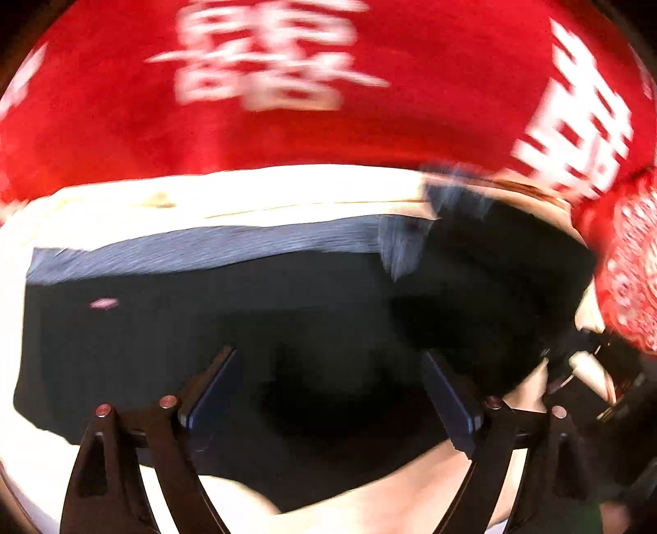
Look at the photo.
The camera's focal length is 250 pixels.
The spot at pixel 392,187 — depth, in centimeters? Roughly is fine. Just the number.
24
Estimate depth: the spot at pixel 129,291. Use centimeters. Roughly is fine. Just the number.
18
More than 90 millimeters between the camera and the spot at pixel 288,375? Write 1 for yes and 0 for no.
1
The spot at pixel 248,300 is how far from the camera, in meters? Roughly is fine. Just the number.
0.20
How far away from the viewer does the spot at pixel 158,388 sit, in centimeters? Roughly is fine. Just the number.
16
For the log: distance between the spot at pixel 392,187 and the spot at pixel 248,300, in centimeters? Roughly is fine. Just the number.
18
